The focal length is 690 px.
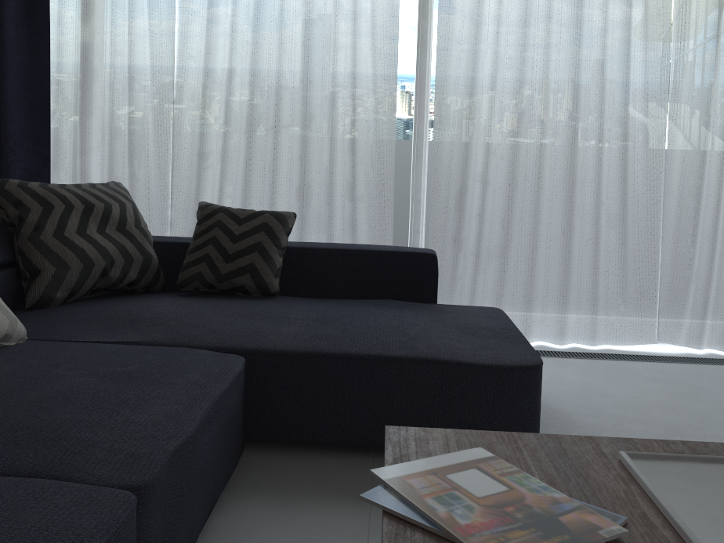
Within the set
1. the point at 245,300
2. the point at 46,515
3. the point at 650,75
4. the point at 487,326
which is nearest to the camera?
the point at 46,515

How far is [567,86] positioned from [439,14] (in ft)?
2.30

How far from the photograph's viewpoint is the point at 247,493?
70.8 inches

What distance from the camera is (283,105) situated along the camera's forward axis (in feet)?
11.0

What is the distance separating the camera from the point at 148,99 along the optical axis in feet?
11.2

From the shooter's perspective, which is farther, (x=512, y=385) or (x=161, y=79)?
(x=161, y=79)

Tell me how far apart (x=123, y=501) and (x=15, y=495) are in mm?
159

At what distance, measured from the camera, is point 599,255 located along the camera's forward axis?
3.34 m

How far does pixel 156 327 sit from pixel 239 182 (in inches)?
57.2

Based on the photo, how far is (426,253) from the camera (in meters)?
2.78

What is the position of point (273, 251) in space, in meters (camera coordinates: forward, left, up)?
(2.67, 0.34, 0.08)

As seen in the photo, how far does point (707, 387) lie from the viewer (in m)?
2.83

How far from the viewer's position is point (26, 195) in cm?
240

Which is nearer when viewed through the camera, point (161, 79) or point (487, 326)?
point (487, 326)

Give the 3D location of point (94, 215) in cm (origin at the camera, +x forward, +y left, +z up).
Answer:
(254, 98, 20)

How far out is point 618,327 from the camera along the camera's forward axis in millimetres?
3389

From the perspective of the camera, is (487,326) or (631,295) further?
(631,295)

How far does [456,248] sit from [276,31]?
139 centimetres

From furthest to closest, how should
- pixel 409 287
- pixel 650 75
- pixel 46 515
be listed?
pixel 650 75, pixel 409 287, pixel 46 515

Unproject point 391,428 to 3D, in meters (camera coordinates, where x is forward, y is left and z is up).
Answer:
(1.31, -0.05, -0.29)

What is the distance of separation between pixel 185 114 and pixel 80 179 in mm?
614

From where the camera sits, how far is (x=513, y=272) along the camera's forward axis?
3393 millimetres

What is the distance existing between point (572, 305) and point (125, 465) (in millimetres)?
2589
